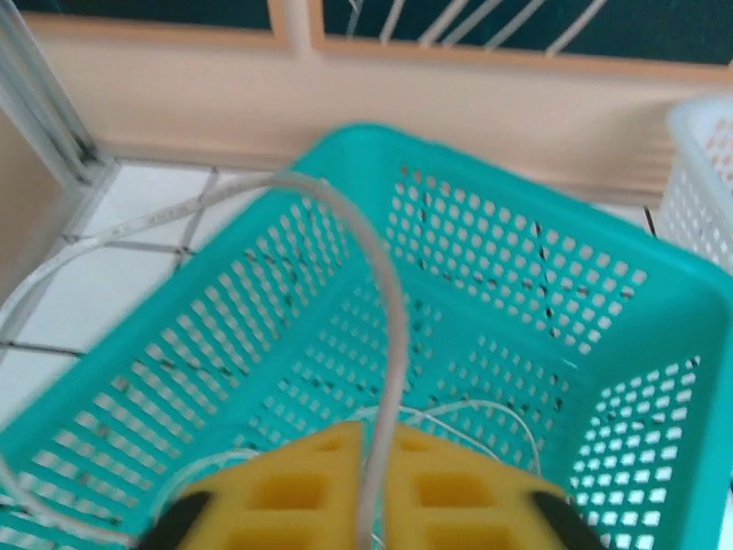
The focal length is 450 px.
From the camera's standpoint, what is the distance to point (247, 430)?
286mm

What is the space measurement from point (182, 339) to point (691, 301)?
0.274 meters

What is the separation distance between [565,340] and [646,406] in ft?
0.238

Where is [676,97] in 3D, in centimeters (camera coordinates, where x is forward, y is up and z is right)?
(35.7, 14.3, 24.8)

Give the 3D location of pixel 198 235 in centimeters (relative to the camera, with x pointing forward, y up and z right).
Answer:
(40.2, 3.7, -14.7)

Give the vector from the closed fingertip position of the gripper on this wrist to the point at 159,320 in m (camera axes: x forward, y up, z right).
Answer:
(0.134, 0.013, -0.104)

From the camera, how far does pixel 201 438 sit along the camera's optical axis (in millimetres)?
277

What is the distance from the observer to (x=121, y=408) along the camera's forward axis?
23.6 cm

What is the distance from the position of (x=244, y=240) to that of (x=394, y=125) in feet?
0.717

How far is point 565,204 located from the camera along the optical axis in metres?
0.265

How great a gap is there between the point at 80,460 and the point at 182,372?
0.204ft

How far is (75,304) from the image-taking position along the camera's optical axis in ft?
1.186

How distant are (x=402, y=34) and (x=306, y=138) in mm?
135

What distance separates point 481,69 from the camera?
1.186ft

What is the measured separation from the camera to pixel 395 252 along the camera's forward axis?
357 millimetres

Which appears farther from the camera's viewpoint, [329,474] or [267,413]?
[267,413]

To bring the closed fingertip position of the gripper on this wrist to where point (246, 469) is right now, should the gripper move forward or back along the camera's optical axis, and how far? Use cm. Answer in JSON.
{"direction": "back", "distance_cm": 2.3}

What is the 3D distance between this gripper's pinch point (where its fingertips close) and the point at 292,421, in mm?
212

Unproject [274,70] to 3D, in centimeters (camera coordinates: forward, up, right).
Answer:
(38.6, 17.7, -7.7)

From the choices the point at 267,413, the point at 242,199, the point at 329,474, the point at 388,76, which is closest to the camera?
the point at 329,474

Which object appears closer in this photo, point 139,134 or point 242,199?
point 242,199

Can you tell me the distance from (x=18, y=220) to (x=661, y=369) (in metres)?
0.530

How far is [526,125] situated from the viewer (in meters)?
0.396

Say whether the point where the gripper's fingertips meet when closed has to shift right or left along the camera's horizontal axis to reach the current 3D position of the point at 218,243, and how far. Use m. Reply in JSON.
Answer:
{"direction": "left", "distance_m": 0.082}

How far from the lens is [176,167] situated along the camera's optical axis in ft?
1.481

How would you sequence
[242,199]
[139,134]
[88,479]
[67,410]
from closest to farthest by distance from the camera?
[67,410] → [88,479] → [242,199] → [139,134]
